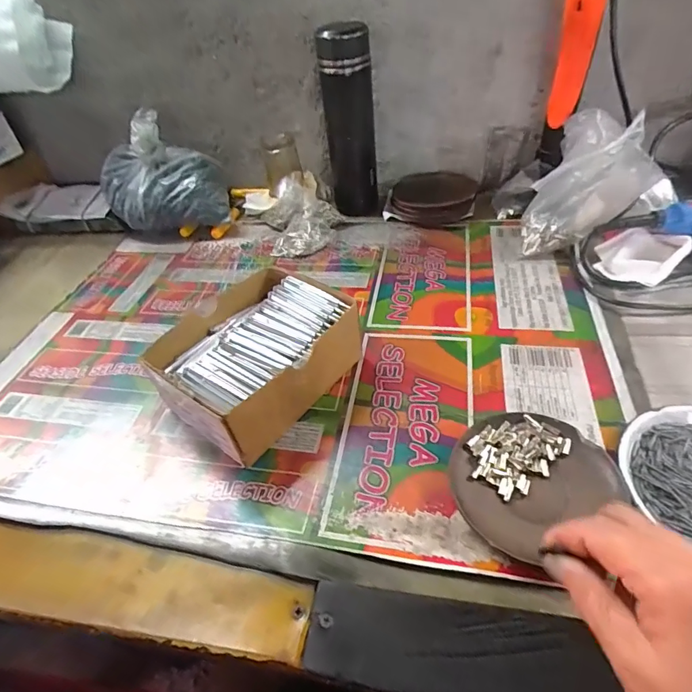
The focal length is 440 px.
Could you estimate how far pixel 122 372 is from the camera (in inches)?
17.51

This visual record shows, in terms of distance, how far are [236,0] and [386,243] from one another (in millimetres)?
369

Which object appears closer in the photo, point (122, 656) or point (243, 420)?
point (243, 420)

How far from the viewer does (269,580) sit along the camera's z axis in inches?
11.41

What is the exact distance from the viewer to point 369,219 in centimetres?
62.0

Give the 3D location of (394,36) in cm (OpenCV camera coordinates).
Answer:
(6.1, -38.9, 54.9)

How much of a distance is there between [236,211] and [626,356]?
0.544 metres

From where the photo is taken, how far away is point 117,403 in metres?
0.422

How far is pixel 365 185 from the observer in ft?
2.007

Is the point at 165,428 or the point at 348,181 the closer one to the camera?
the point at 165,428

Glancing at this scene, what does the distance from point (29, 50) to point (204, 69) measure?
0.679 feet

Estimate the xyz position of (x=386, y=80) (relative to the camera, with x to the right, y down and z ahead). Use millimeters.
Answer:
(53, -352, 579)

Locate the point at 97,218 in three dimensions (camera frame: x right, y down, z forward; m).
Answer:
(-0.380, -0.195, 0.667)

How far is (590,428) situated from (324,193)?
0.493 metres

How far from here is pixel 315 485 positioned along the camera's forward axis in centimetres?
33.9

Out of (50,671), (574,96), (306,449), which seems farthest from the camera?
(50,671)

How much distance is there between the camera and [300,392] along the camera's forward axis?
0.369 m

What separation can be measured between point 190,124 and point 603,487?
68.4 cm

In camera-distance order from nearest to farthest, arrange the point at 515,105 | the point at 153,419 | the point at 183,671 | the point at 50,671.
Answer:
the point at 153,419, the point at 515,105, the point at 50,671, the point at 183,671

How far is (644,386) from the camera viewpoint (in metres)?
0.378

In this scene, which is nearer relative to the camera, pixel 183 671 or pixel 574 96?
pixel 574 96

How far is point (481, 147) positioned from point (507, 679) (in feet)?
2.015

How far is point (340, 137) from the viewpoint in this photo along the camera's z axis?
0.571 metres
